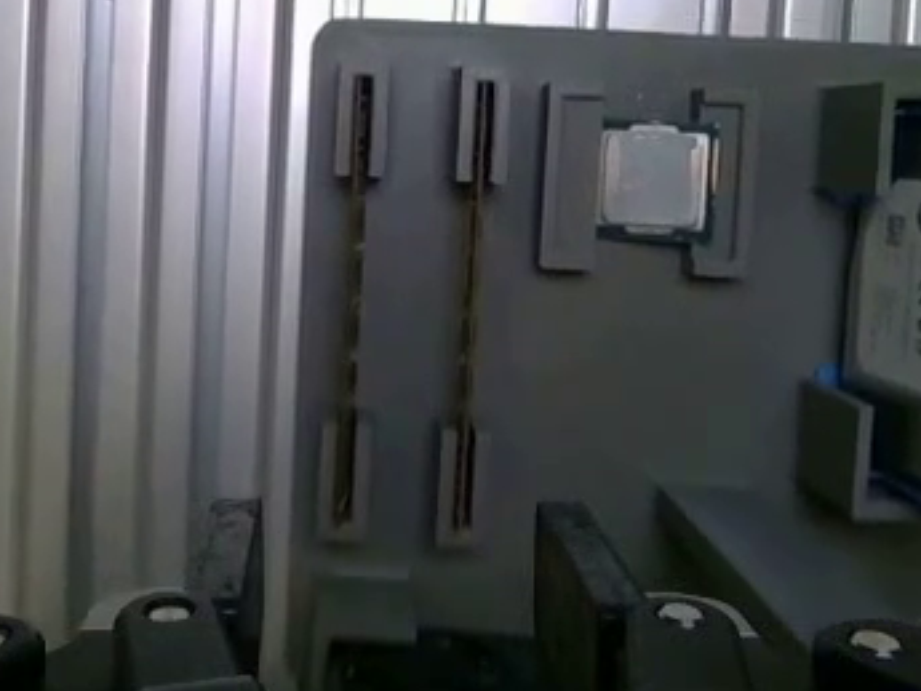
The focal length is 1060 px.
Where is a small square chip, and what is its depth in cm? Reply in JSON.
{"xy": [658, 166], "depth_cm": 32.2}
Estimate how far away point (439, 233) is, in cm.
33.2
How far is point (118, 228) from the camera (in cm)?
34.0
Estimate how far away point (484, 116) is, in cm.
31.6
